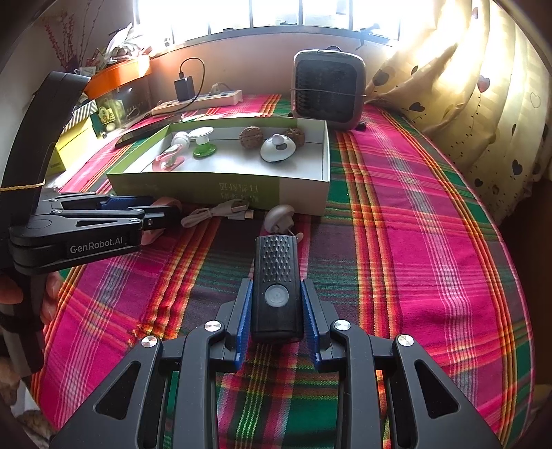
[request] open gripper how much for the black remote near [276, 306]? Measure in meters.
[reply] 0.025 meters
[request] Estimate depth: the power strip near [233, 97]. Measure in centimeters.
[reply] 42.5 centimeters
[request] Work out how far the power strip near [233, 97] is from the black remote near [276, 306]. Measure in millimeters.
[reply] 488 millimeters
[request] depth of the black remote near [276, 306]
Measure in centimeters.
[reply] 10.6 centimeters
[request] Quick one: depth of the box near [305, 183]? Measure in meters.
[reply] 0.152 meters
